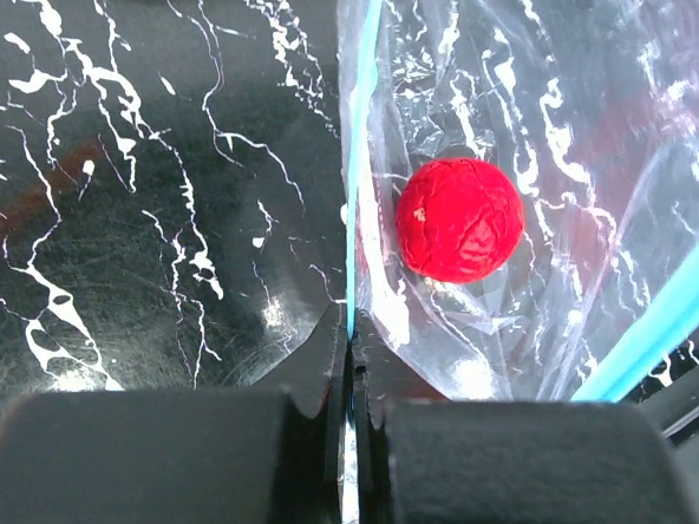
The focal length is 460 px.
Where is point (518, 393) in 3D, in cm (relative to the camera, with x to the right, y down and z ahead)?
(10.9, 8.5, 29.3)

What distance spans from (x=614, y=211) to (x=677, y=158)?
8.8 cm

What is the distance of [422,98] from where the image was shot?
0.967 feet

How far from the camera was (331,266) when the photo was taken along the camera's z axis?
0.861 feet

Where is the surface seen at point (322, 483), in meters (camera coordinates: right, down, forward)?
(-0.004, 0.030, 0.062)

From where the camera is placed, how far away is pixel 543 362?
0.990ft

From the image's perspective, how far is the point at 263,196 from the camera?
254mm

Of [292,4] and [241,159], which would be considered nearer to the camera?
[241,159]

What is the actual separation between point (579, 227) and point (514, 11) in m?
0.16

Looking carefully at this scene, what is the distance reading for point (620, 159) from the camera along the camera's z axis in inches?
13.59

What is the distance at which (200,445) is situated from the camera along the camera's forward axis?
0.107 ft

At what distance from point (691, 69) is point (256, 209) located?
15.43 inches

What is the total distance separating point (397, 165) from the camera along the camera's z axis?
11.15 inches

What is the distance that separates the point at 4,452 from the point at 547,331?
0.32 meters

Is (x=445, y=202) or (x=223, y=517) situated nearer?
(x=223, y=517)

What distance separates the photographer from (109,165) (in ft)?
0.76
